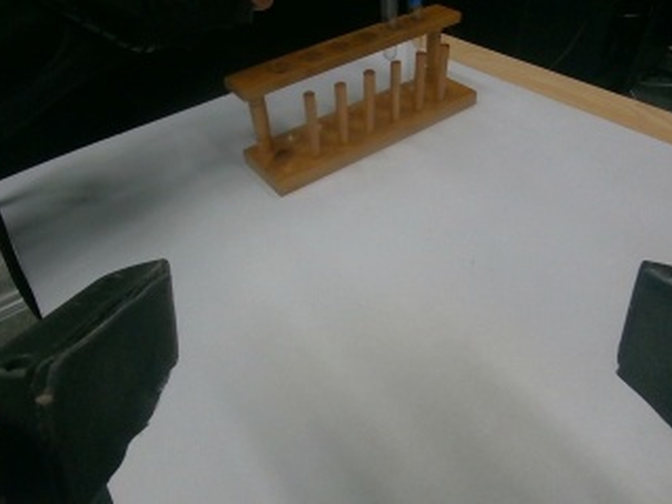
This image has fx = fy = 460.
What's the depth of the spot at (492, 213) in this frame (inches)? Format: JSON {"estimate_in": 14}
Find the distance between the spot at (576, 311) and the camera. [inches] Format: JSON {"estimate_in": 11}
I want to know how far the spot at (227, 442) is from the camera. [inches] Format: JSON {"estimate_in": 10}
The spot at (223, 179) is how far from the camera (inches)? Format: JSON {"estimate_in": 16}
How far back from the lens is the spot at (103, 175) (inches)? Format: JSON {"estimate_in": 17}
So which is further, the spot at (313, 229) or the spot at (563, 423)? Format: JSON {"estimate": "spot at (313, 229)"}
